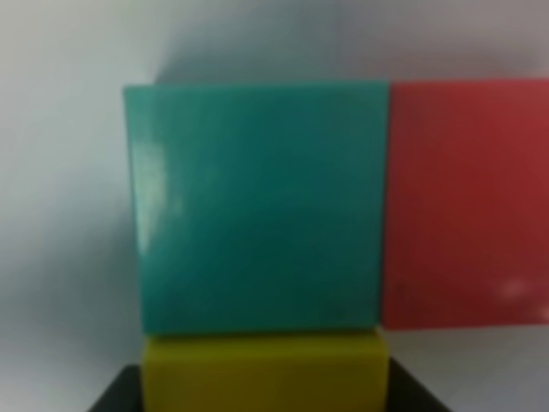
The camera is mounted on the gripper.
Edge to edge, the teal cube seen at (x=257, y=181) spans 42 millimetres.
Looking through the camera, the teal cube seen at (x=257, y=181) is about 99 millimetres away.
